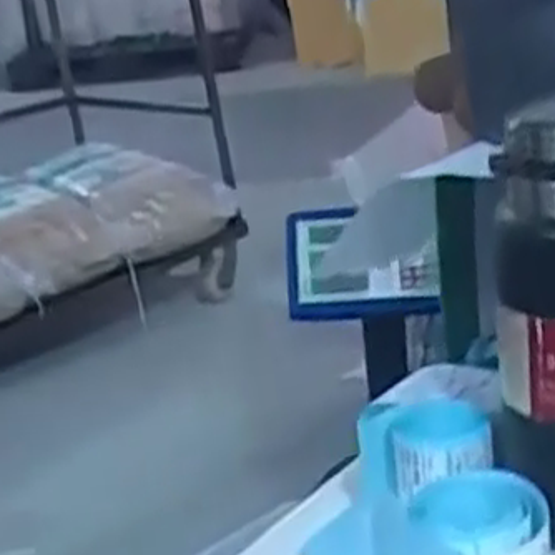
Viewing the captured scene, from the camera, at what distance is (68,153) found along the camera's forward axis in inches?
105.77

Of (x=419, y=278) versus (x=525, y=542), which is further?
(x=419, y=278)

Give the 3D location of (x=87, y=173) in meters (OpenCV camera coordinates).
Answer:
(-0.399, -0.218, 2.613)

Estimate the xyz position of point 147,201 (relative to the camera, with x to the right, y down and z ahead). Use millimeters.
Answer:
(-265, -154, 2516)

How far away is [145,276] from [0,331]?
0.38m

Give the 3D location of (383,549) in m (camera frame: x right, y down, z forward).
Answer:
(0.048, 0.126, 0.543)

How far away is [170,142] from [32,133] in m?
0.30

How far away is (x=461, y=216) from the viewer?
2.159 feet

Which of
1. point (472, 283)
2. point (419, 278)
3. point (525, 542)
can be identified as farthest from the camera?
point (419, 278)

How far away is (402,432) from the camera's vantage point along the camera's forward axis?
60.8 centimetres

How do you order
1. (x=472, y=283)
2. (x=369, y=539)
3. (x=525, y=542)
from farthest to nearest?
(x=472, y=283) → (x=369, y=539) → (x=525, y=542)

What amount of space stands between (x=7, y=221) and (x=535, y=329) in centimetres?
205.1

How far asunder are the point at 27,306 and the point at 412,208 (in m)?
1.84

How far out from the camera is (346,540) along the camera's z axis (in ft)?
1.89

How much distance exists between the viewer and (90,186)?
100.96 inches

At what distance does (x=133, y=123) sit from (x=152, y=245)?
0.877 ft

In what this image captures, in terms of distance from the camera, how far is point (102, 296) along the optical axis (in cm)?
244.0

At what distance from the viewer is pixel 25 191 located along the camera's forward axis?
8.371 feet

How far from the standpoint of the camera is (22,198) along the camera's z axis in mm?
2538

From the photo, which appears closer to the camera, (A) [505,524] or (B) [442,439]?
(A) [505,524]

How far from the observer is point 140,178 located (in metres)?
2.57

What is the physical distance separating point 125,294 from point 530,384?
6.416 ft
